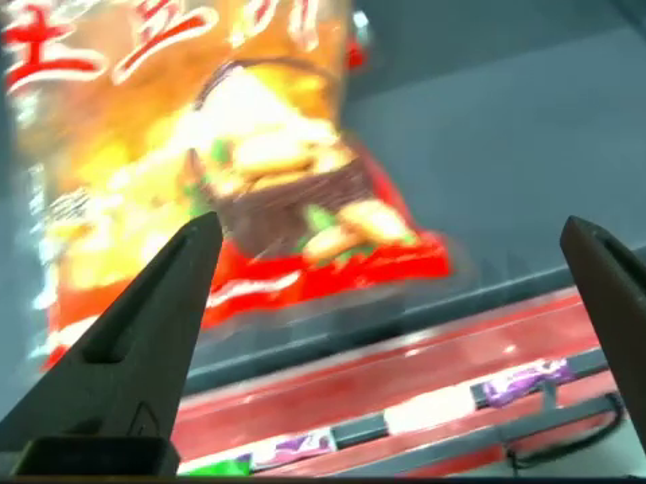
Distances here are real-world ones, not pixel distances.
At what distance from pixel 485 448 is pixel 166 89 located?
904 millimetres

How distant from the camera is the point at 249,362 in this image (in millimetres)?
184

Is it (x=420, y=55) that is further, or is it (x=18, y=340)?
(x=420, y=55)

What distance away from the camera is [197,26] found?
0.553 feet

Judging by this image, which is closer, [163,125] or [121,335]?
[121,335]

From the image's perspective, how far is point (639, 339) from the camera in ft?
0.29

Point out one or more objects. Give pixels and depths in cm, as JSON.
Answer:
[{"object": "red peanut bag", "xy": [241, 200], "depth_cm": 16.8}]

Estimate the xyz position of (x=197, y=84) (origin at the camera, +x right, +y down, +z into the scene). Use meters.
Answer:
(-0.045, -0.057, 0.166)

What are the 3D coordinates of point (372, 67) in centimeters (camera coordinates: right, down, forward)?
(2.9, -10.2, 26.0)

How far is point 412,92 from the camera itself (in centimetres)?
24.5

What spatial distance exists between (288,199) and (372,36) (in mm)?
159

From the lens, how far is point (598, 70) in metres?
0.23

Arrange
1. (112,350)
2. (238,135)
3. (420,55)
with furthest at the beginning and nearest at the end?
1. (420,55)
2. (238,135)
3. (112,350)

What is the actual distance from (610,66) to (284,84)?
0.615ft

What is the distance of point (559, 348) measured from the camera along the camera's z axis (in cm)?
19.1

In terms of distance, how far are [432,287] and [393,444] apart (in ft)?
1.41

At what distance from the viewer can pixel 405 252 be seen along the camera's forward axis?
18.3cm

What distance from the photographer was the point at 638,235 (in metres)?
0.18
